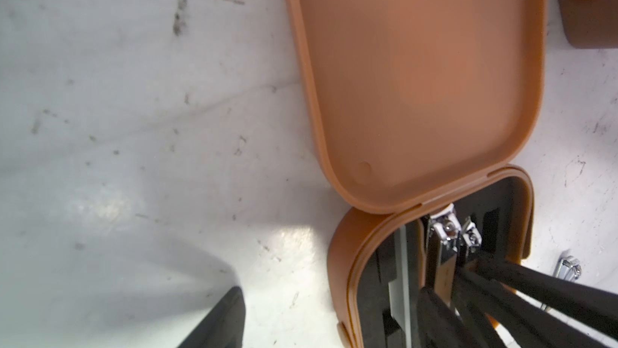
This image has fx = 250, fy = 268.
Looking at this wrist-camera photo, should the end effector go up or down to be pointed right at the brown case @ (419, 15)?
up
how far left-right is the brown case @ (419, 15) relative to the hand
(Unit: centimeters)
right by 2.9 centimeters
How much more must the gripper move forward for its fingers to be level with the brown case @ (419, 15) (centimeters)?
3.6 centimeters
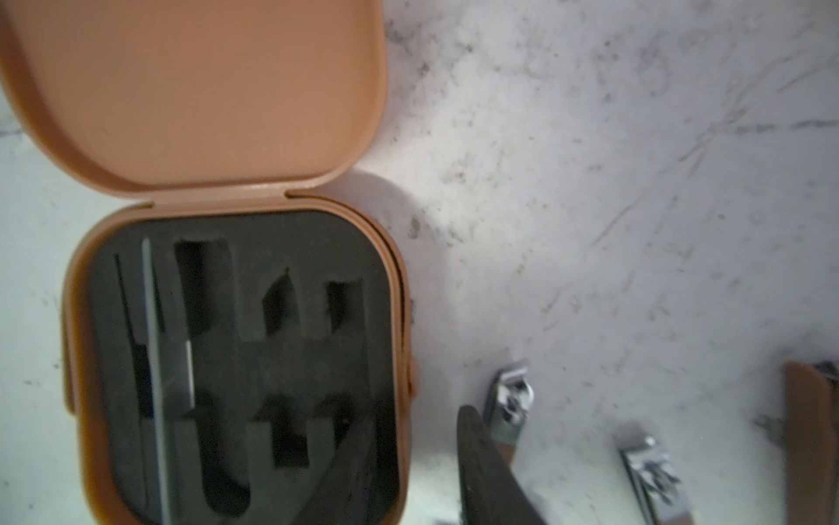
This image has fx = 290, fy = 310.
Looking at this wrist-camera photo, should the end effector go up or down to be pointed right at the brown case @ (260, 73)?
up
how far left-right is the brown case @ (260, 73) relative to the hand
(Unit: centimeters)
left by 4.4 centimeters
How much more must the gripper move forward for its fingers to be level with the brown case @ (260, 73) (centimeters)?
3.2 centimeters
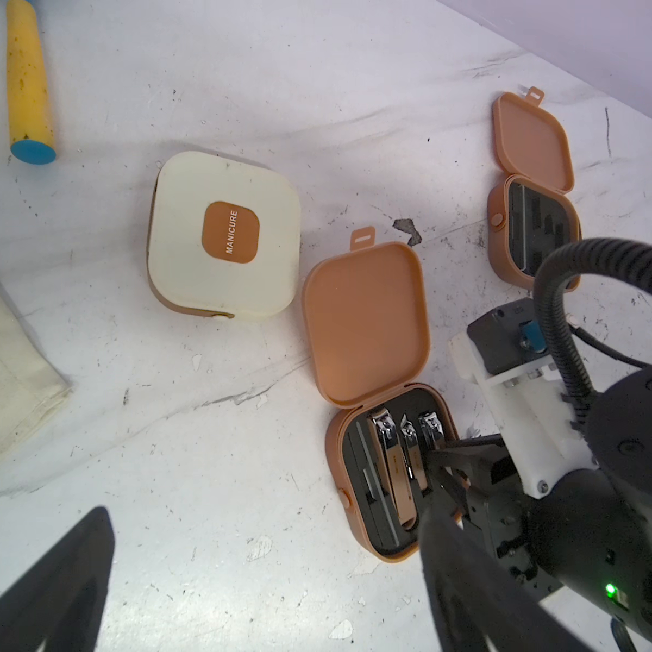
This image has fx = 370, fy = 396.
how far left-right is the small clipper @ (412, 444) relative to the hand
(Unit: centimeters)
right by 11.2 centimeters
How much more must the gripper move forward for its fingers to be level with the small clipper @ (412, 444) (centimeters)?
15.8 centimeters
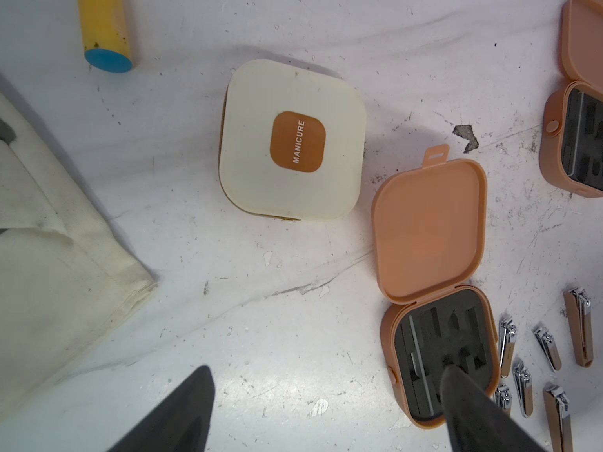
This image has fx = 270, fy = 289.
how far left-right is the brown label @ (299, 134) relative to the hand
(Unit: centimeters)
left by 2.5 centimeters
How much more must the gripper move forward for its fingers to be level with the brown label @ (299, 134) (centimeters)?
14.7 centimeters
